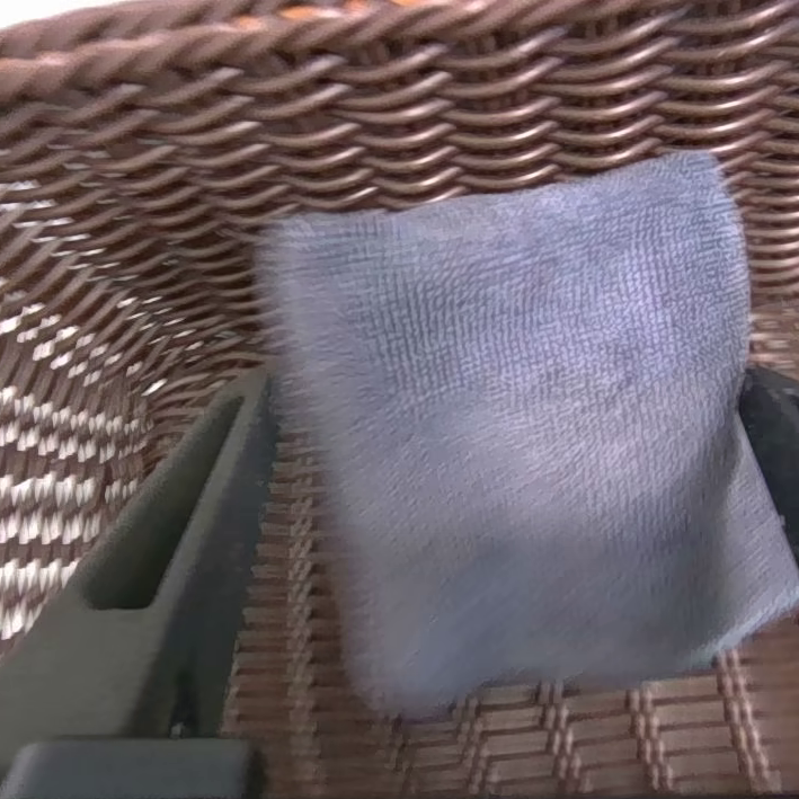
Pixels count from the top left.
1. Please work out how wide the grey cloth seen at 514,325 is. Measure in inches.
about 3.1 in
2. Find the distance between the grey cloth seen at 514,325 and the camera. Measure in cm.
about 13.5 cm
